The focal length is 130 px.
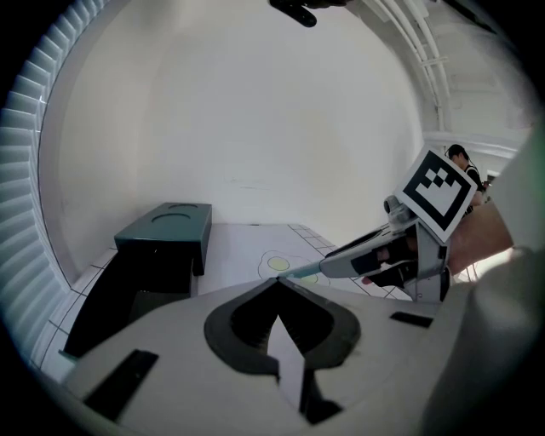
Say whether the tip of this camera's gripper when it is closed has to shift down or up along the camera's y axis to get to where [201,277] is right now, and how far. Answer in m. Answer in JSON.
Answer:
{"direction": "down", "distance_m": 0.044}

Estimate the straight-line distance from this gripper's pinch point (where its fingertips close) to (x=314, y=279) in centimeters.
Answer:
16.2

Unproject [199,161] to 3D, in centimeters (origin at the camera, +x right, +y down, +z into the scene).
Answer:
(-21.9, -16.7, 33.3)

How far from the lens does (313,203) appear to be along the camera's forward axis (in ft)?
1.717

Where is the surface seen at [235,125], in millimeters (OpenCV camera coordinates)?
(-118, -284, 338)

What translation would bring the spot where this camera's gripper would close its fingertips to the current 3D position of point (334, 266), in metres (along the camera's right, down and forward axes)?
(0.064, 0.004, 0.029)

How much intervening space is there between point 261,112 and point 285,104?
104mm

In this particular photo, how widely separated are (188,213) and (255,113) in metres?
0.362

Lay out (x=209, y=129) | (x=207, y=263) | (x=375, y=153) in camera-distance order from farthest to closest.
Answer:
(x=375, y=153) → (x=209, y=129) → (x=207, y=263)

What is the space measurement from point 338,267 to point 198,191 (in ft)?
1.314

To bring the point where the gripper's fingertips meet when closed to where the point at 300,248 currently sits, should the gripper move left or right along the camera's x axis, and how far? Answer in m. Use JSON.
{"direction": "right", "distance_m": 0.064}

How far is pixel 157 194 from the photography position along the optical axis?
0.307 metres

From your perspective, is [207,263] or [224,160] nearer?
[207,263]

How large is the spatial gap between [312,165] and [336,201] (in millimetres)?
217

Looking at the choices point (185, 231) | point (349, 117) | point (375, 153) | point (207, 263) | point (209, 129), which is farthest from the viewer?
point (375, 153)

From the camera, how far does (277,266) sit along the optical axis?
25.2 centimetres

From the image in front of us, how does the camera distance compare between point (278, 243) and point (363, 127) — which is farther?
point (363, 127)

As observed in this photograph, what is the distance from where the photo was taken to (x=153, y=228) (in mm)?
172

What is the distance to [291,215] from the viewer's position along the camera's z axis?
501mm

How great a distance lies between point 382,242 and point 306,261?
0.206 meters

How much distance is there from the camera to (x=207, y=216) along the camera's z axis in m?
0.278

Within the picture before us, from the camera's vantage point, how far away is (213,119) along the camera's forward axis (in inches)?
12.14

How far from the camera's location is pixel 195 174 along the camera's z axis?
1.111ft

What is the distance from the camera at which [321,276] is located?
246 mm

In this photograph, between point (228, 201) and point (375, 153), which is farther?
point (375, 153)

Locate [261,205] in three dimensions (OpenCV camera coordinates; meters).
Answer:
(-0.041, -0.042, 0.446)

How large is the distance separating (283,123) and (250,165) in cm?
19.3
